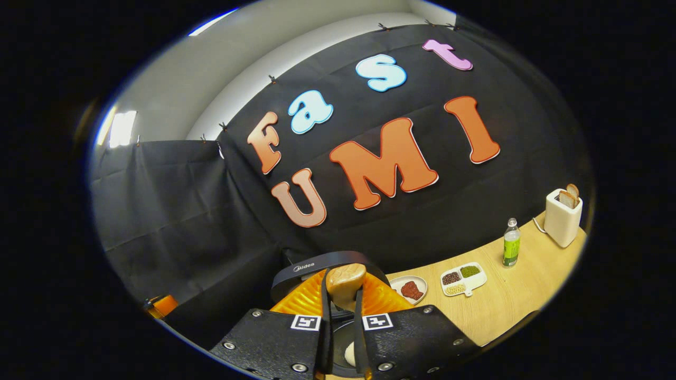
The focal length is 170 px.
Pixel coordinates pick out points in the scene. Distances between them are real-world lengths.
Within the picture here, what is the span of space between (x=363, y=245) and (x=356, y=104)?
26.09 inches

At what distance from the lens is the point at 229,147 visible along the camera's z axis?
89.6cm

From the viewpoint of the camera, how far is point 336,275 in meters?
0.106

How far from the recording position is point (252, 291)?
674mm

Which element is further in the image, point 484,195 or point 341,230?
point 341,230

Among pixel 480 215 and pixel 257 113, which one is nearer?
pixel 480 215

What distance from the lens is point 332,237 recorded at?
29.49 inches

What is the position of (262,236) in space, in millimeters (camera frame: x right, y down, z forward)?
(-491, 306, 952)

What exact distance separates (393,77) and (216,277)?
1.288 meters

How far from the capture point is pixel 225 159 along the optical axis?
0.928 metres

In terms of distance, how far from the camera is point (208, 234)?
66.6 cm

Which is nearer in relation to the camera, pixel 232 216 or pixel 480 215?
pixel 480 215

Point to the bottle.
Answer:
(510, 244)

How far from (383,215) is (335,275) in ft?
1.821

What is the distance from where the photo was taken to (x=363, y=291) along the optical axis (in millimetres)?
98

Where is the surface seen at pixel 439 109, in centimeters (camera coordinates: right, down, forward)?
(36.2, -34.9, 46.5)

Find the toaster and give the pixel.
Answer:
(562, 216)

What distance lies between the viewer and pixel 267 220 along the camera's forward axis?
890 mm

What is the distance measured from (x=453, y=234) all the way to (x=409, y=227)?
19.2cm
